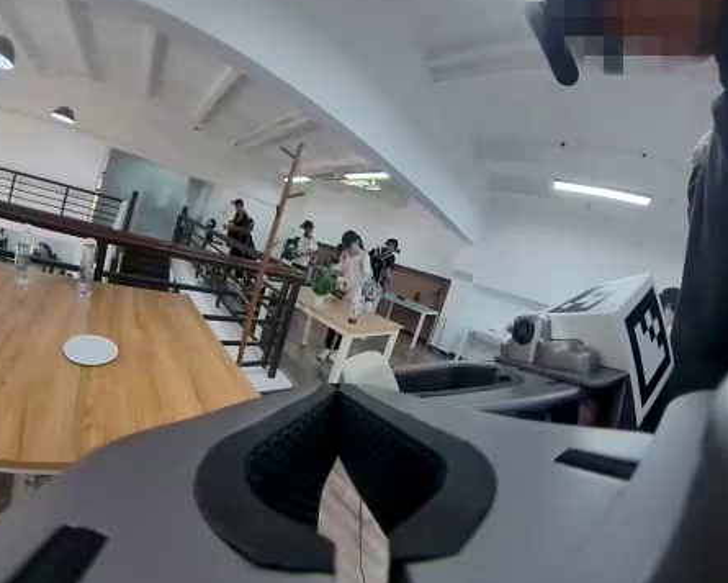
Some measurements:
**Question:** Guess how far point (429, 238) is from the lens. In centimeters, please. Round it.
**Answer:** Close to 443 centimeters.

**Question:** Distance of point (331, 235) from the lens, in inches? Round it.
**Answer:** 221 inches from the camera.

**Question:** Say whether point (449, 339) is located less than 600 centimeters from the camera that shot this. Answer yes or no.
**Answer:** Yes.

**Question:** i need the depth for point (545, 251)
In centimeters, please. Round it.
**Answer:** 338 centimeters from the camera.

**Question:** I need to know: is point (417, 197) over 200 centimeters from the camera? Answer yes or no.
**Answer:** Yes.

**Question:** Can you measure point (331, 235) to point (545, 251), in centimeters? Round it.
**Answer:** The distance is about 428 centimeters.

